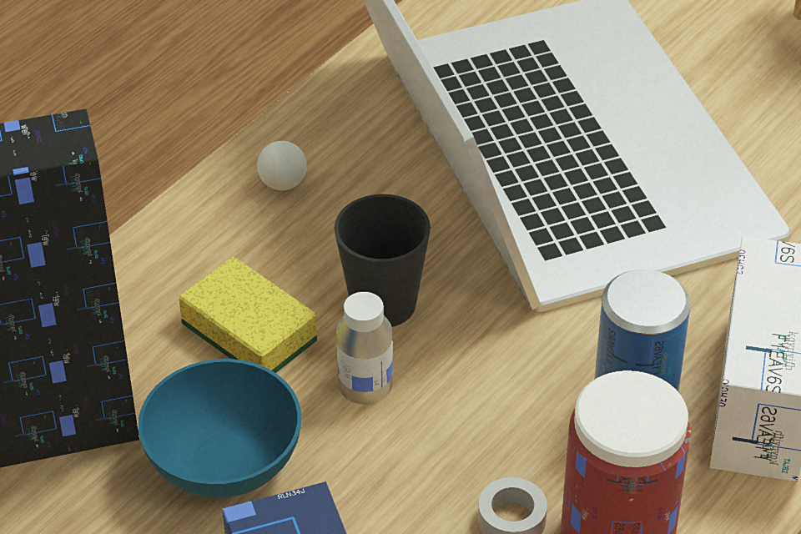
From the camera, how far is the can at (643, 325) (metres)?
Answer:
Around 1.55m.
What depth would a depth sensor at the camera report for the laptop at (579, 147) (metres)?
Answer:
Around 1.84m.
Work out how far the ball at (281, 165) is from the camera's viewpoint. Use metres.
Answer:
Around 1.79m.
